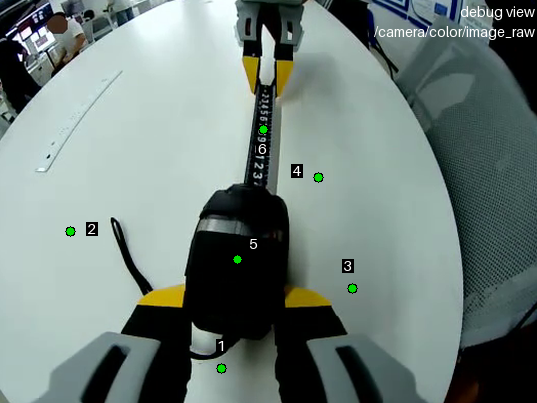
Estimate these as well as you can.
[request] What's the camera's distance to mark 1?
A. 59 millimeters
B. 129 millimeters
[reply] B.
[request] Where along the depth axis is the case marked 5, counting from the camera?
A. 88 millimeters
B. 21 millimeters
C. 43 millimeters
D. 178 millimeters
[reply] A.
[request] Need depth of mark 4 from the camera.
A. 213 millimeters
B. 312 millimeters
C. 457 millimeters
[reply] A.
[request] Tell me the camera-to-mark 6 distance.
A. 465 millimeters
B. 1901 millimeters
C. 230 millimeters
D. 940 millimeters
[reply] C.
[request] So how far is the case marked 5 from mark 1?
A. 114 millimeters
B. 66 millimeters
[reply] A.
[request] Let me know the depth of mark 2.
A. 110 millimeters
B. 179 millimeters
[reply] B.
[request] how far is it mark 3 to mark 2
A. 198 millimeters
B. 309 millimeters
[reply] B.
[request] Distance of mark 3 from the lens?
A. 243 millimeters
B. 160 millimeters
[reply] B.
